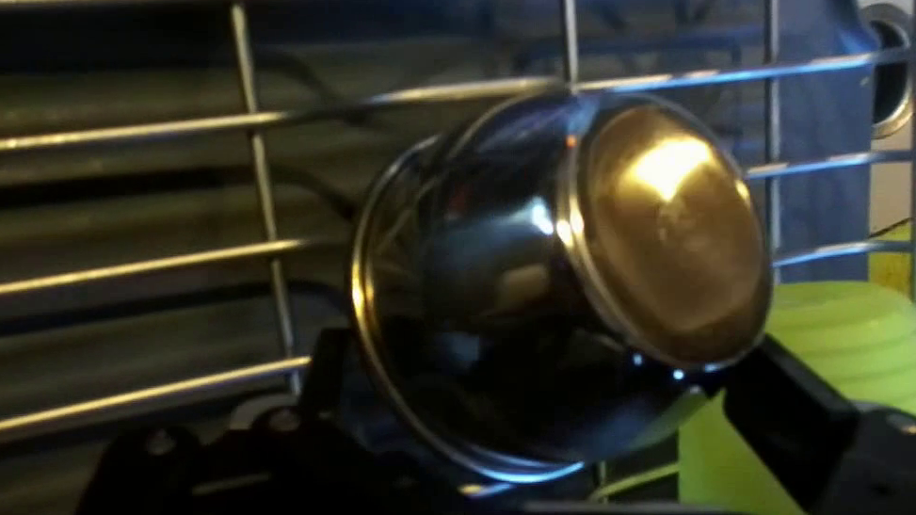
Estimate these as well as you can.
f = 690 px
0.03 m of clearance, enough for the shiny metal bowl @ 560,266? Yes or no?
no

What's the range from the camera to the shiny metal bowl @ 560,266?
about 11.7 cm

